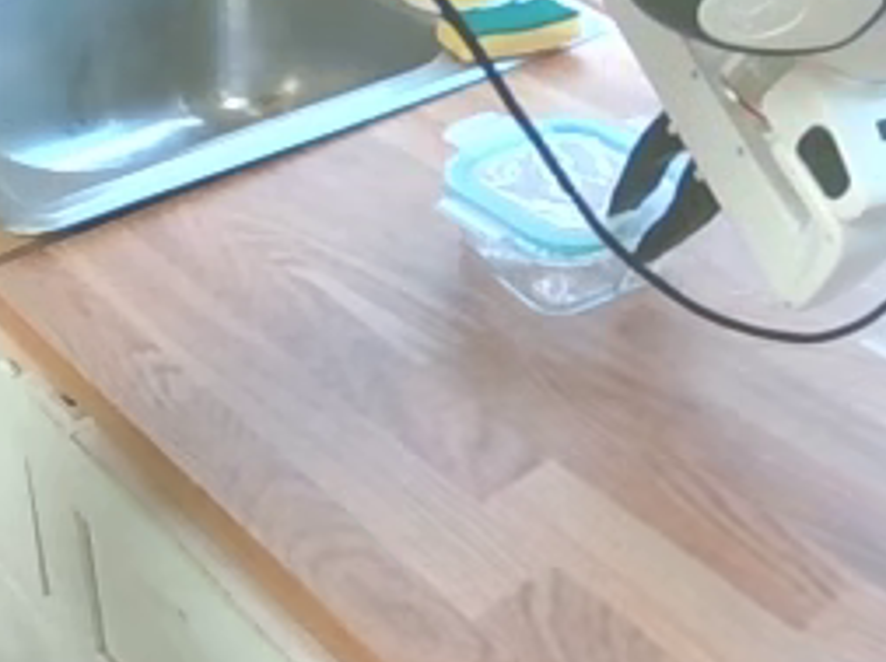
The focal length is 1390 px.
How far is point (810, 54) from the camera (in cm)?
52.3
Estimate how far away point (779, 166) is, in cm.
63.6
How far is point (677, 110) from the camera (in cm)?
68.9
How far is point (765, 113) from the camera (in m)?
0.601
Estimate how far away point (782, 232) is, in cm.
63.9
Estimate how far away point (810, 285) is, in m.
0.625
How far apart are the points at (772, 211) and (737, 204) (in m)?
0.024
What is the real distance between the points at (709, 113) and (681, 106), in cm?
2.1
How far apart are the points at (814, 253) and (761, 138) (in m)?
0.059
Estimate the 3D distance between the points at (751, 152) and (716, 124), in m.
0.026
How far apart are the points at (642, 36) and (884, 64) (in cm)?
15.9
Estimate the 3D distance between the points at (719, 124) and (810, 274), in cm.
8.5
